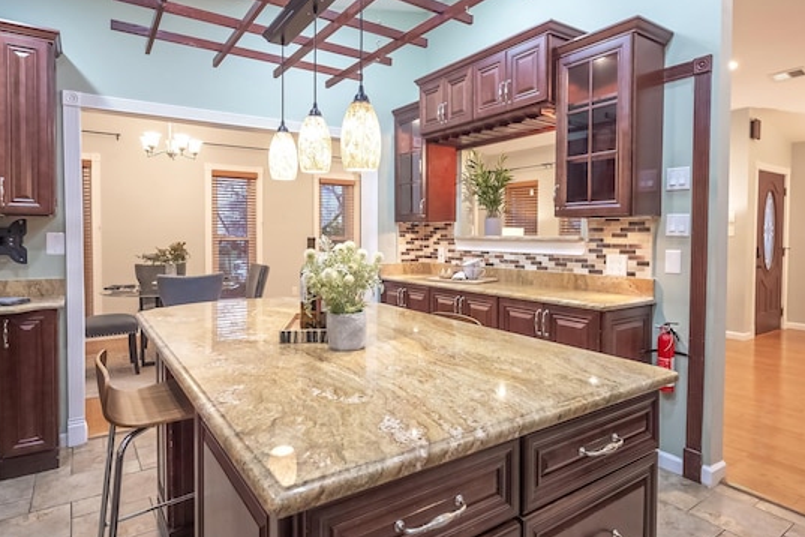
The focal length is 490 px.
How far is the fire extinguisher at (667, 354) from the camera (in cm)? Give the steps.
Opposite edges: (668, 323), (663, 392)
True size ≈ 37.7 cm
Size in the image = √((668 − 663)² + (392 − 323)²) = 69 px
Distance = focal length × true size ÷ size in the image = 490 × 37.7 ÷ 69 = 267.7 cm
